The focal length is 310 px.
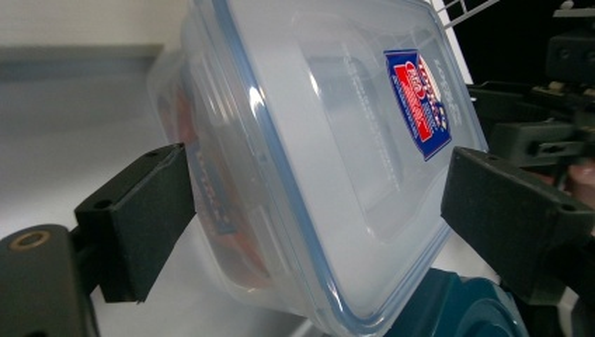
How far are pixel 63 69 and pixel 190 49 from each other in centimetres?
5.7

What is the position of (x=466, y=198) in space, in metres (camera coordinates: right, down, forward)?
(0.048, 0.009, 0.087)

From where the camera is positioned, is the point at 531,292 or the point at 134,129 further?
the point at 134,129

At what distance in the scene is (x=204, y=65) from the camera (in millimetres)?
84

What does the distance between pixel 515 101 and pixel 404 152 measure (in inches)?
6.52

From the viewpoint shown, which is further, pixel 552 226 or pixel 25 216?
pixel 25 216

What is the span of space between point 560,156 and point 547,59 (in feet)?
0.35

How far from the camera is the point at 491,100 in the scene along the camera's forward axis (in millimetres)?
230

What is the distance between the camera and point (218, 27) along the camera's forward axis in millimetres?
79

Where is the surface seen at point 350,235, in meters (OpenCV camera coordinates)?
(0.016, 0.020, 0.090)

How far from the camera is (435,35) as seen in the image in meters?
0.19

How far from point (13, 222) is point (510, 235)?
13.8 cm

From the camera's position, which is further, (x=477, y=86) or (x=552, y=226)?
(x=477, y=86)

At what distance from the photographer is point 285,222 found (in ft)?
0.27

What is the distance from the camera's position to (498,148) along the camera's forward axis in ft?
0.54

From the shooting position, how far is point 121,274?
64mm

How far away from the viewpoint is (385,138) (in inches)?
4.49

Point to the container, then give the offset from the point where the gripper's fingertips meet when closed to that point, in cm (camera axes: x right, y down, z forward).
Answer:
(337,156), offset (0.8, 0.1, -1.3)
